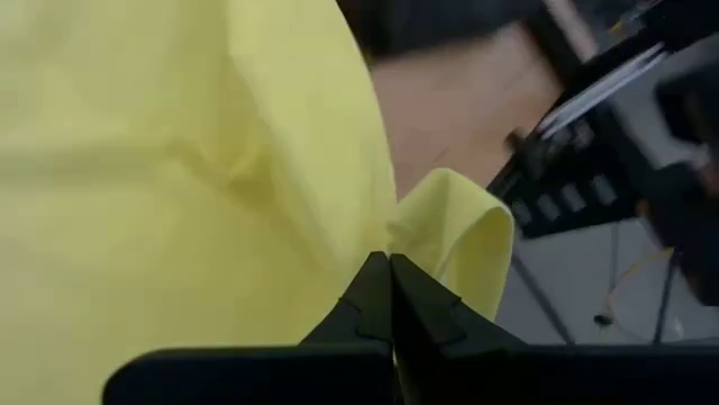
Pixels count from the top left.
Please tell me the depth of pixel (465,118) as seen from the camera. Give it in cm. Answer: about 39cm
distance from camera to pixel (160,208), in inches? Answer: about 8in
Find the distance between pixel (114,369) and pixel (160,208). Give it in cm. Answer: about 8cm
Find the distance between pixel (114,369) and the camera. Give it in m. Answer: about 0.17m
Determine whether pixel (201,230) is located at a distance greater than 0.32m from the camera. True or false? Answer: false
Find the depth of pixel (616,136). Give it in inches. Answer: about 19in
